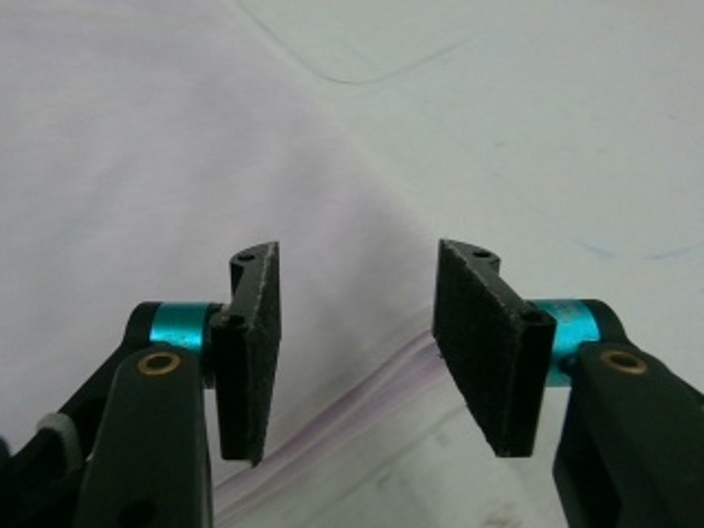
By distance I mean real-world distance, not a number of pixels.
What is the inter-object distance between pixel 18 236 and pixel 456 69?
0.646 ft

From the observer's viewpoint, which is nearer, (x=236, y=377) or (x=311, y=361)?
(x=236, y=377)

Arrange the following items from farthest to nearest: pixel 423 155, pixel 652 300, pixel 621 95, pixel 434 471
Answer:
pixel 621 95
pixel 423 155
pixel 652 300
pixel 434 471

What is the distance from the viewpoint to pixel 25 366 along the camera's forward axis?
5.72 inches

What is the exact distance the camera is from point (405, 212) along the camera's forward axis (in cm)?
17.9

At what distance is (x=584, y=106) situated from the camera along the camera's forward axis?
213 mm

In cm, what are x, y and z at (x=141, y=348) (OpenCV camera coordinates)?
(-3.4, 1.4, 7.4)

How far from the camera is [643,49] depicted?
23.3 cm

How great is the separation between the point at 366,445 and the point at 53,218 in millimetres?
143

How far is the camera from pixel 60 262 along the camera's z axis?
165 mm

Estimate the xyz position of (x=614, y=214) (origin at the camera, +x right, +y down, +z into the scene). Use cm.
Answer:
(9.7, -1.8, 18.6)

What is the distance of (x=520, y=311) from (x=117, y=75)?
0.714ft

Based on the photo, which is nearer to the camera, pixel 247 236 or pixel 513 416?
pixel 513 416

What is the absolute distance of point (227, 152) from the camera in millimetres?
193

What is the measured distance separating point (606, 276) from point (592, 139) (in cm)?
6.4

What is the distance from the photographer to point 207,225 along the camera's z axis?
0.174 metres

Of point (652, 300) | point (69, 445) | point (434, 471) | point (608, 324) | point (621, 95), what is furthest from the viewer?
point (621, 95)

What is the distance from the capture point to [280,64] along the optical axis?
0.723ft

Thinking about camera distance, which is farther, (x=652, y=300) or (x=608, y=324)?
(x=652, y=300)

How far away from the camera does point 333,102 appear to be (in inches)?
8.21

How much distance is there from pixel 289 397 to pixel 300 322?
0.080ft

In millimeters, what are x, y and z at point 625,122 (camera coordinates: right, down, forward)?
(114, -59, 210)

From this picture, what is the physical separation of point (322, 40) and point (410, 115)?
65 mm
